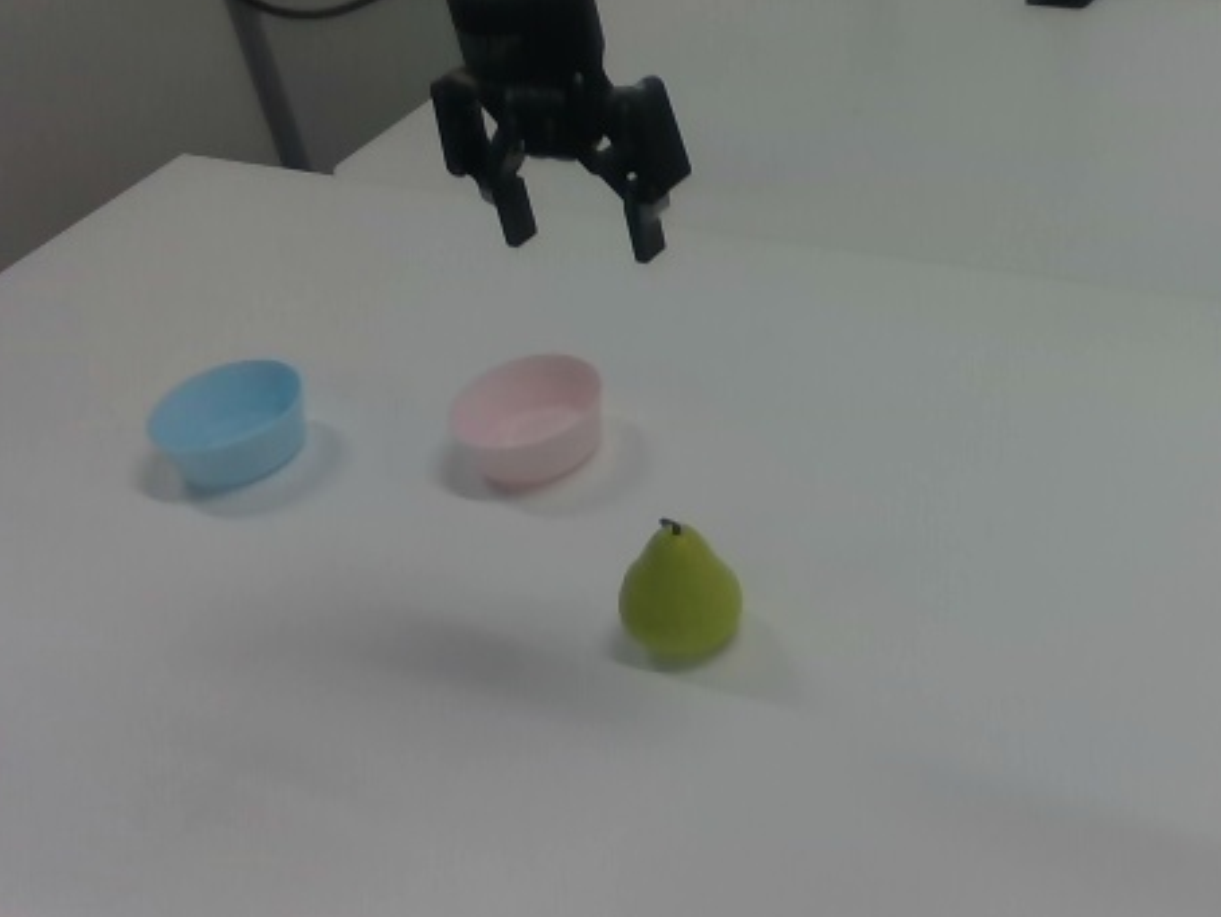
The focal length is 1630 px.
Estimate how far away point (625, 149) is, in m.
0.885
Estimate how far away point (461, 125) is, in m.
0.915
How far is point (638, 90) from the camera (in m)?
0.850
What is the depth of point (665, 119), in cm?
86.5
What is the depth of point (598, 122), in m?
0.867
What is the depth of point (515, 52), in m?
0.835
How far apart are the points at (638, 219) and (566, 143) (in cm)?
5.6
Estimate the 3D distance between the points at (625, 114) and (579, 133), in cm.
3.5
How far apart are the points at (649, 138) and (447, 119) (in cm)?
13.6
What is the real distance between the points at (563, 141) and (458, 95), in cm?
7.8
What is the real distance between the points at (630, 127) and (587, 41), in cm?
5.0
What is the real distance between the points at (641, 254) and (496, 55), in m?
0.135
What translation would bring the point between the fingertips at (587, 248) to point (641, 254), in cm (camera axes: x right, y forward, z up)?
3.5, -3.4, -0.5
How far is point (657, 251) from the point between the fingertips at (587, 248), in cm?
5.5
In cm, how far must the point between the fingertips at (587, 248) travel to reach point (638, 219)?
5.7
